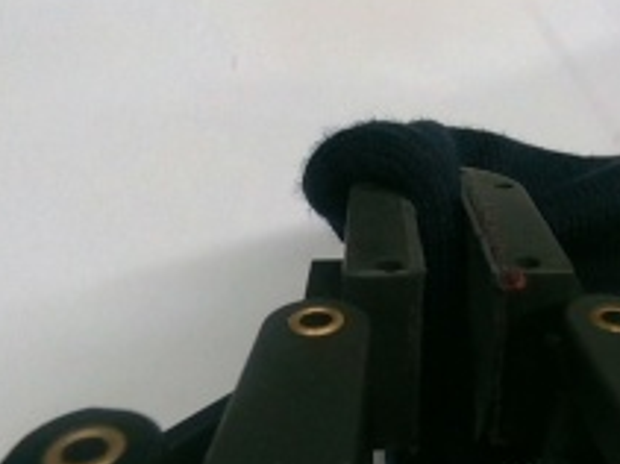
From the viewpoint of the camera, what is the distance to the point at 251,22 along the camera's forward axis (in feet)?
0.736

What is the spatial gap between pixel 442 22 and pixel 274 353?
0.582 feet

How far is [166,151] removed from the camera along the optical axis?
0.197 meters

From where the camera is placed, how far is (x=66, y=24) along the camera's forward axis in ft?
0.751

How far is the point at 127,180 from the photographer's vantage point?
0.193 metres

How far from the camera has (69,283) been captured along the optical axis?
0.579ft

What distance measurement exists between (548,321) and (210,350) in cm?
10.1

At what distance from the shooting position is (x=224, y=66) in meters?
0.214

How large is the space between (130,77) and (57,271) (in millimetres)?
70

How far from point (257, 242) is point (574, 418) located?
4.60 inches

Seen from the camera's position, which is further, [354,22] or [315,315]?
[354,22]

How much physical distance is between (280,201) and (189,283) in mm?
34

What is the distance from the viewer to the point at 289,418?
6.1cm

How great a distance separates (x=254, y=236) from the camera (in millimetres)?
179

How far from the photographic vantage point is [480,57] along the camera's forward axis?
20.9cm

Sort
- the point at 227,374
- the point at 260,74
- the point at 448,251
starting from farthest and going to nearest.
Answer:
the point at 260,74, the point at 227,374, the point at 448,251

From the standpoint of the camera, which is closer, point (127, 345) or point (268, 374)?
point (268, 374)

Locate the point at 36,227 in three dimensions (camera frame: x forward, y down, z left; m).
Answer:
(0.187, -0.001, 0.074)

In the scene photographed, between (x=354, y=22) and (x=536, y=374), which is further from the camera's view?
(x=354, y=22)

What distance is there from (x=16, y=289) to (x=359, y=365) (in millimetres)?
135

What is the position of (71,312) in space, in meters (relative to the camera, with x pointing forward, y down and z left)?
(0.172, 0.021, 0.060)

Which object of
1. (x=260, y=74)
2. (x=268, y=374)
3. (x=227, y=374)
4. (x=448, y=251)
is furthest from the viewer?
(x=260, y=74)

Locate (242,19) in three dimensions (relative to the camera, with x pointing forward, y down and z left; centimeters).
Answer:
(22.5, -7.2, 2.2)
